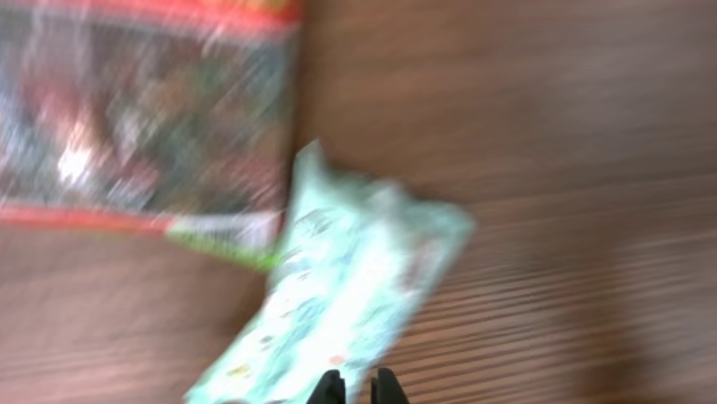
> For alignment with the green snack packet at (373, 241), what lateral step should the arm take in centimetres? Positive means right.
0.6
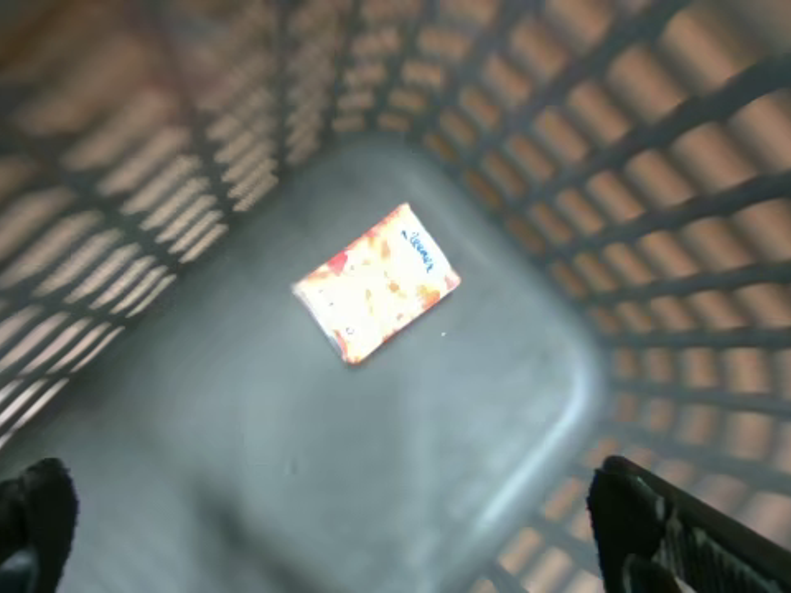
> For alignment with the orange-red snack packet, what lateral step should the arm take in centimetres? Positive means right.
3.1
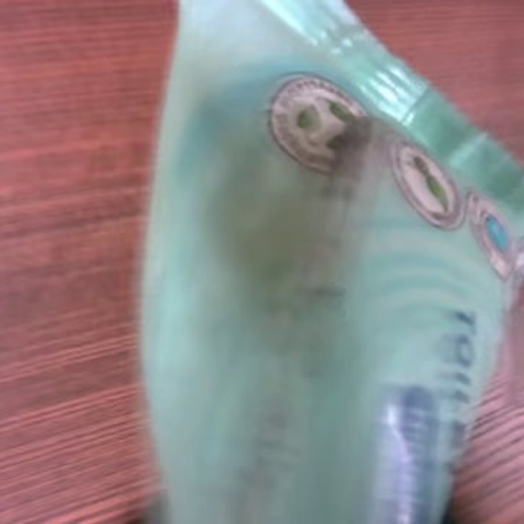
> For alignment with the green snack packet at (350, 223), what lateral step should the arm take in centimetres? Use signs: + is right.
2.1
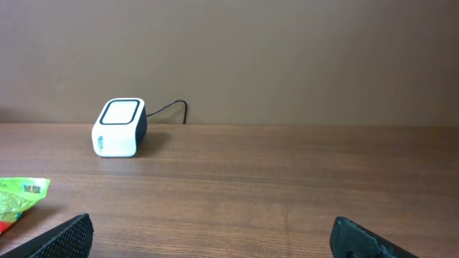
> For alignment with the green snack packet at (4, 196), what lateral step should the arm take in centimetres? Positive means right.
-29.0
